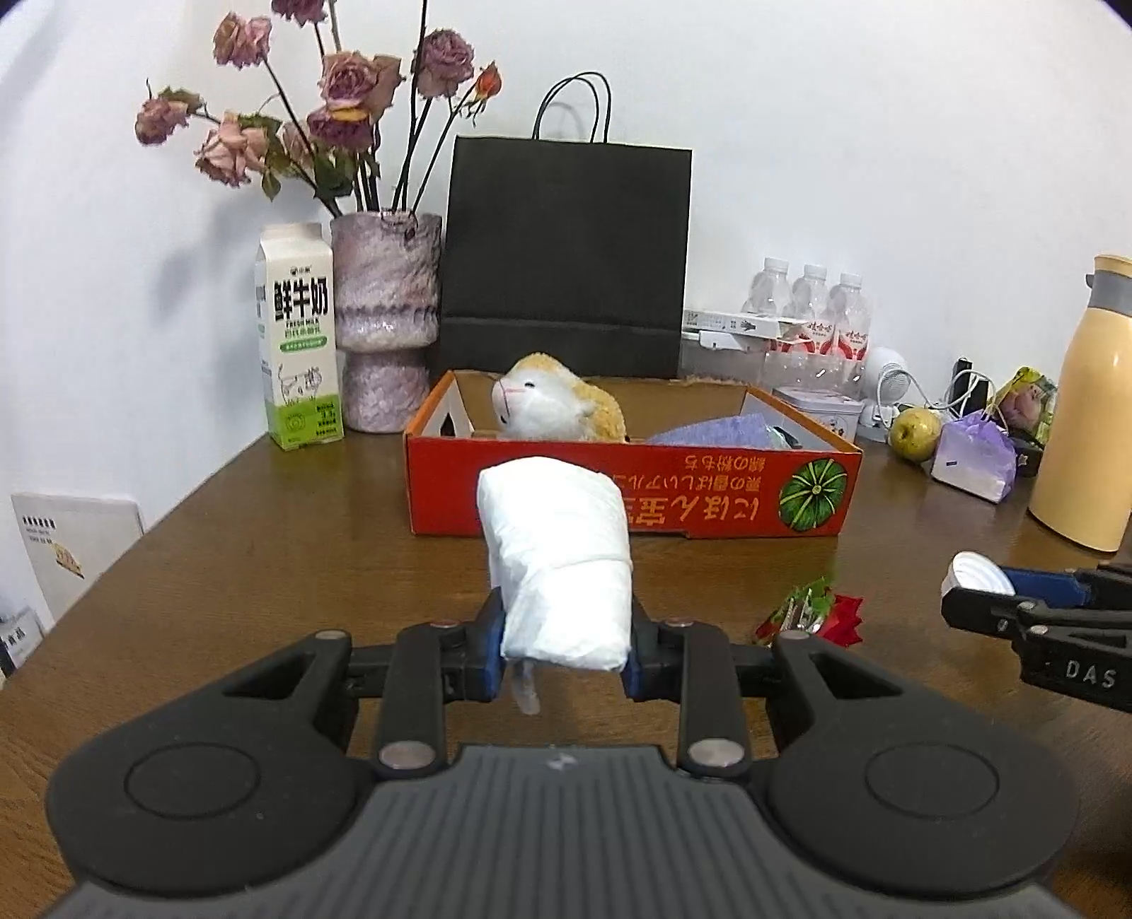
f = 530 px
Select the object that is smaller in real life: the milk carton near column 292, row 259 or the white cloth near column 556, row 528.
Answer: The white cloth
Using the wrist camera's axes, express the position of the cardboard box near column 678, row 489 relative to the white cloth near column 556, row 528 as left/right, up/down and forward/back distances. I need it in inches. A rough figure will do.
Answer: Right: 3 inches; up: 0 inches; forward: 9 inches
Horizontally in the photo, is the path from the cardboard box near column 678, row 489 to the milk carton near column 292, row 259 to the right or to the left?
Answer: Left
If the cardboard box near column 678, row 489 marks the destination, how far should the black paper bag near column 564, row 259 travel left/right, up/down and forward/back as the camera sees it? I need it in inches. A rough figure will do.
Answer: Right: 3 inches; down: 9 inches; back: 7 inches
